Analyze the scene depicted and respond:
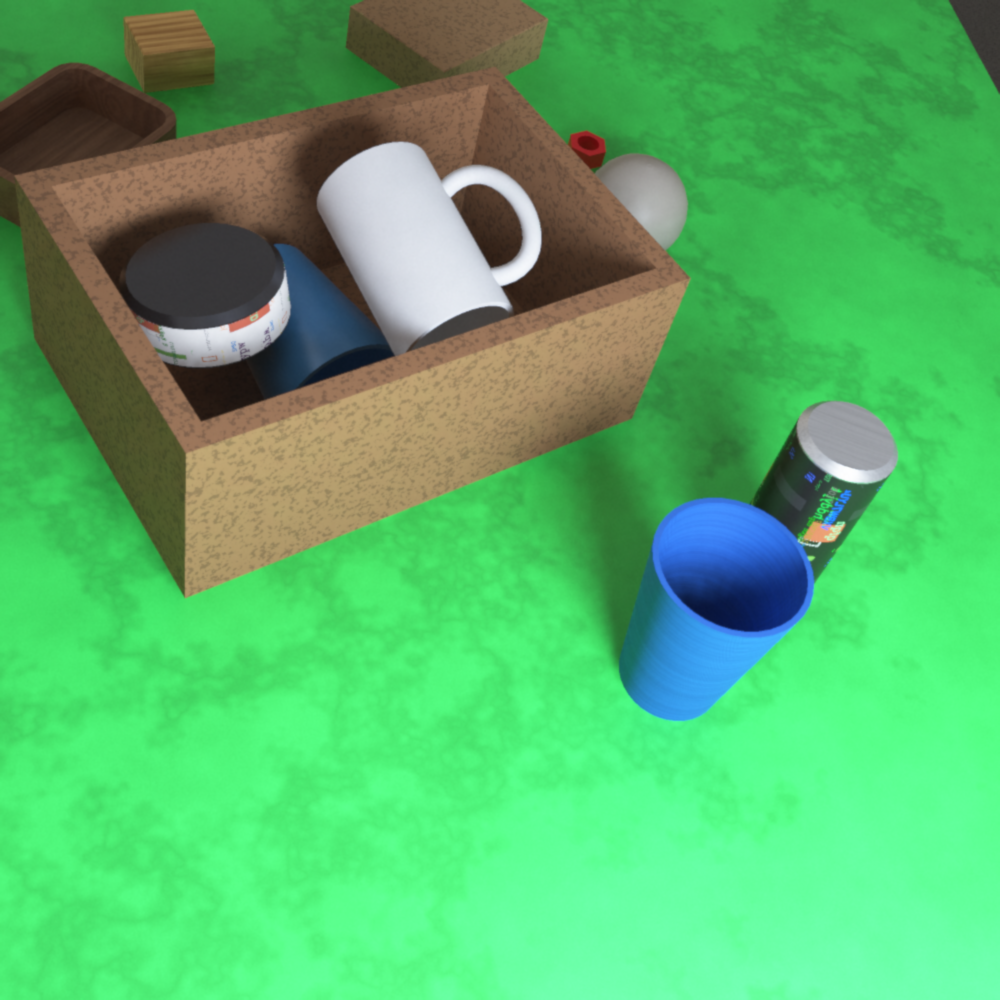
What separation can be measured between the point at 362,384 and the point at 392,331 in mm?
63

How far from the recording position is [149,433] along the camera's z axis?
62.2cm

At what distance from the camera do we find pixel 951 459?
84.8 centimetres

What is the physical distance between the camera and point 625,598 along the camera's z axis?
0.730 meters

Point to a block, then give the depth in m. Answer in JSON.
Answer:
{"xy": [169, 50], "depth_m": 0.895}

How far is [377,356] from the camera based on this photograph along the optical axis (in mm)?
749

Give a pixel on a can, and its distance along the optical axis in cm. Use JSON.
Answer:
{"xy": [827, 476], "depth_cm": 64.0}

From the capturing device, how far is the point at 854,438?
65.0 cm

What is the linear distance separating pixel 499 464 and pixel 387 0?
421mm

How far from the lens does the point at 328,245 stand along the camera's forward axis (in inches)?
32.38

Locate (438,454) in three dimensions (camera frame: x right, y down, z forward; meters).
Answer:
(-0.034, -0.025, 0.711)

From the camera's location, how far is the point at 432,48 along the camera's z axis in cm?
94.8

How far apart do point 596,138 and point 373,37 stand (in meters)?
0.181

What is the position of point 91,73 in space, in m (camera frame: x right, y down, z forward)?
(-0.270, -0.282, 0.862)

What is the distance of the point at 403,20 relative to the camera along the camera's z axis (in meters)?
0.963

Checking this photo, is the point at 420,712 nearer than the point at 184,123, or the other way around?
the point at 420,712

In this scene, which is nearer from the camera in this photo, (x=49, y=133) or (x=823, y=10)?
(x=49, y=133)

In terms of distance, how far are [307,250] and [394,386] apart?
216mm

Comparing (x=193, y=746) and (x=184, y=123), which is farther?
(x=184, y=123)
